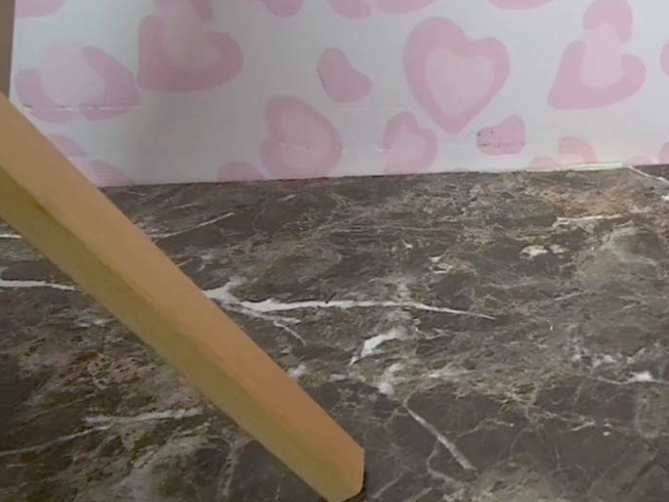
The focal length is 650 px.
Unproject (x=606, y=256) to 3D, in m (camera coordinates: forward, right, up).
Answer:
(0.345, 0.153, -0.002)

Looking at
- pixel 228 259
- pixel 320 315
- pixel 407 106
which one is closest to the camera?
pixel 320 315

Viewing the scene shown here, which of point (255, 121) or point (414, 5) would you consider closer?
point (414, 5)

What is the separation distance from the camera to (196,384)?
8.95 inches

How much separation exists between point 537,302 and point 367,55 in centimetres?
22.1

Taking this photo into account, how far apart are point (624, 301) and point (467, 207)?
131 millimetres

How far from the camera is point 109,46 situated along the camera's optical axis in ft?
1.637

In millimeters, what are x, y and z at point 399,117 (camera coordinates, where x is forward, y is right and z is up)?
(483, 50, 90)

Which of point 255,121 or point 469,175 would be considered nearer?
point 469,175

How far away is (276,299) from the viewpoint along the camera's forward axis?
369 millimetres

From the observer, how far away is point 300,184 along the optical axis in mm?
471

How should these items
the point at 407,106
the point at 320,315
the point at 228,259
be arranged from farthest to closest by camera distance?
the point at 407,106 → the point at 228,259 → the point at 320,315

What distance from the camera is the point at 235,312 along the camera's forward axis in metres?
0.365

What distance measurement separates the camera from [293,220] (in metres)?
0.431

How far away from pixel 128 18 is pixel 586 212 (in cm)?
31.8

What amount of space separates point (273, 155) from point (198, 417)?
247 mm

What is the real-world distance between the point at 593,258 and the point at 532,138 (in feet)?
0.488

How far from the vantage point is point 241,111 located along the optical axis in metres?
0.502

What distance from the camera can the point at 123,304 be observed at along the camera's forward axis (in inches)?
8.43

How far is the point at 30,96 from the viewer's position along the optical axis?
52.7 centimetres

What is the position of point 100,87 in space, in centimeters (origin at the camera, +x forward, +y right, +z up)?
(51.3, -14.5, 10.2)

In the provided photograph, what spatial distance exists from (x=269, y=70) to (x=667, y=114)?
0.942ft
